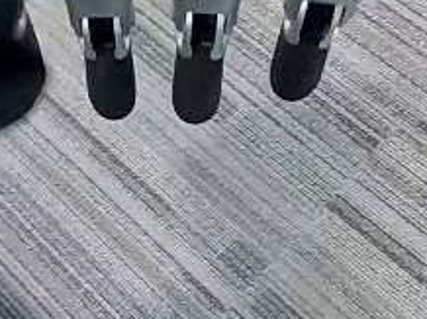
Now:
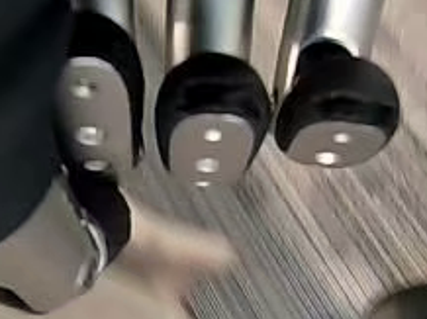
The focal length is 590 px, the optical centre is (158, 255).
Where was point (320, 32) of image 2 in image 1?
on the gripper
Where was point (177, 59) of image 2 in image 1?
on the gripper
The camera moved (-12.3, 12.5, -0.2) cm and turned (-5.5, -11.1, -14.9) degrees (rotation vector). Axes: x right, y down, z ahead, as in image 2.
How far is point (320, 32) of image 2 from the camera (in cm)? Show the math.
Match in image 1: it moves with the camera, so can't triangulate
Depth by eye ~ 10.0 cm
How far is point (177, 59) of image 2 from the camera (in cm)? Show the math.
Match in image 1: it moves with the camera, so can't triangulate
Depth by eye ~ 10.5 cm
